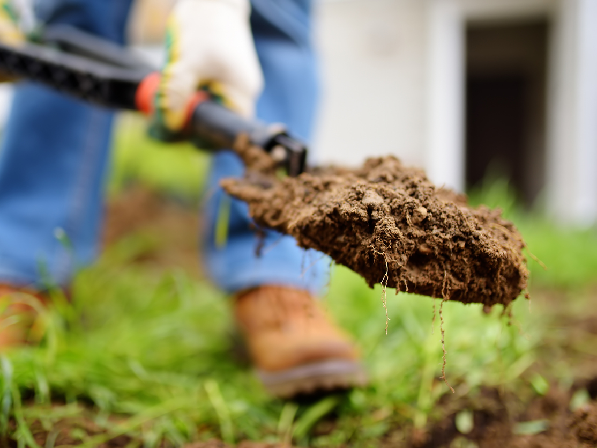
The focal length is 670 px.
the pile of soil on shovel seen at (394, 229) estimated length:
26.6cm
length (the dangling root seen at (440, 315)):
10.1cm
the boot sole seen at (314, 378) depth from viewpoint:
77.6cm
